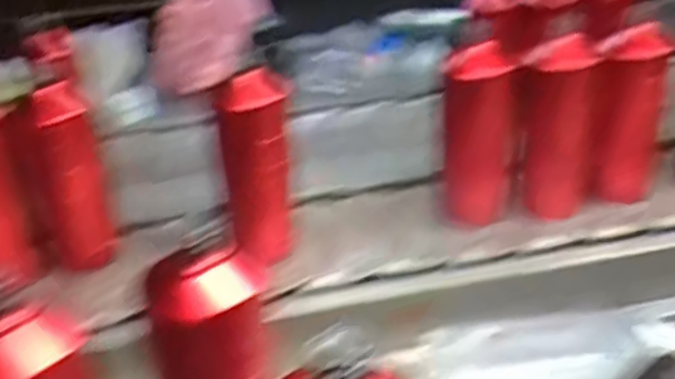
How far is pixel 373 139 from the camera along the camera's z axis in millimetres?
1050

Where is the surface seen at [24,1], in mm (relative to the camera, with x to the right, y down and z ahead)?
(-907, -544, 2033)

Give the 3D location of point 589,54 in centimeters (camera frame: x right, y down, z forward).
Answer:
(26.7, -14.3, 74.5)

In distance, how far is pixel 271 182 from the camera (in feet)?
2.236

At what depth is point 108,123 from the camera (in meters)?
1.168

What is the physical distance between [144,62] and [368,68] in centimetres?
41.0

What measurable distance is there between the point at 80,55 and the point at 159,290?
86.8cm

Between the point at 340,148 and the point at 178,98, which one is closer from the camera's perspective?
the point at 340,148

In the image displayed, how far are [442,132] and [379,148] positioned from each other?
0.295 metres

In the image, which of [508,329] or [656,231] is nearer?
[508,329]

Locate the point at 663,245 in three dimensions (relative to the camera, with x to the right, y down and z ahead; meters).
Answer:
(0.341, 0.058, 0.734)

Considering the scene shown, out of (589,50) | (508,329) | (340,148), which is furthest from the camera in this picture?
(340,148)

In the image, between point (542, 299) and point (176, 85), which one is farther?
point (176, 85)

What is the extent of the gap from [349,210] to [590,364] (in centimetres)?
32.2

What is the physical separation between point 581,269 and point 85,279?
50.7 centimetres

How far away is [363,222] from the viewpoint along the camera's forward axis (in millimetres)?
799

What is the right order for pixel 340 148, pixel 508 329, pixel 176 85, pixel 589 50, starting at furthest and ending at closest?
pixel 176 85, pixel 340 148, pixel 589 50, pixel 508 329

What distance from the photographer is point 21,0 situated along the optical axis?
2.033 metres

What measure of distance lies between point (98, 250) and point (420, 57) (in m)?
0.550

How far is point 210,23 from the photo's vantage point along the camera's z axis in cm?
116.7

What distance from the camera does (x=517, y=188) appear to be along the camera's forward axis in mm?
752

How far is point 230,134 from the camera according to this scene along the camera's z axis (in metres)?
0.665

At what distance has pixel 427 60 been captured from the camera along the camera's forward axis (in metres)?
1.032
